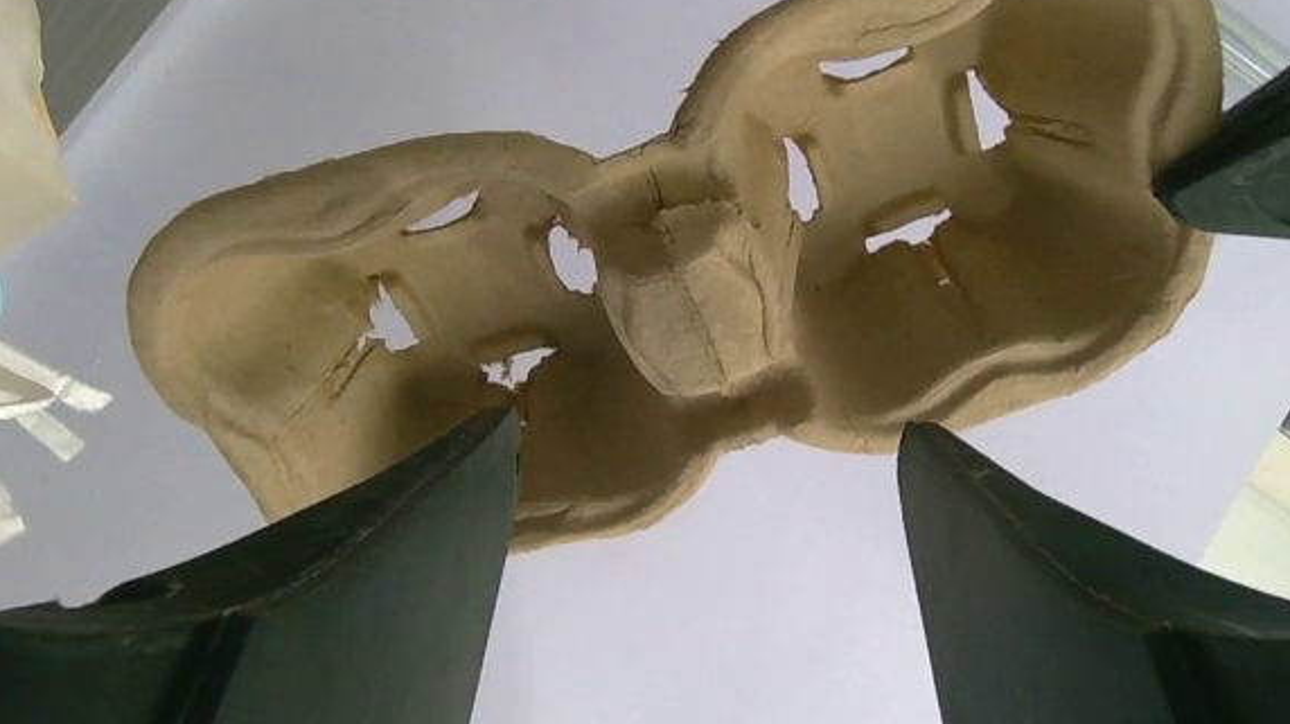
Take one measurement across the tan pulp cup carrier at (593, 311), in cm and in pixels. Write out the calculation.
True span ~ 20.4 cm
Endpoints: (220, 446), (1218, 87)
Span in pixels = sqrt((1218 - 220)**2 + (446 - 87)**2) = 1061 px
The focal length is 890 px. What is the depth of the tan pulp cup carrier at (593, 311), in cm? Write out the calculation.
Distance from the camera = focal length * true span / span in pixels = 890 * 20.4 / 1061 = 17.1 cm
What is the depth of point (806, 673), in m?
0.69
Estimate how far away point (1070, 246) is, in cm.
19.5
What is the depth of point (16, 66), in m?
0.21
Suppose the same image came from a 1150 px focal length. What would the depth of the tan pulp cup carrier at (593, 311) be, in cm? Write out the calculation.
Distance from the camera = focal length * true span / span in pixels = 1150 * 20.4 / 1061 = 22.1 cm
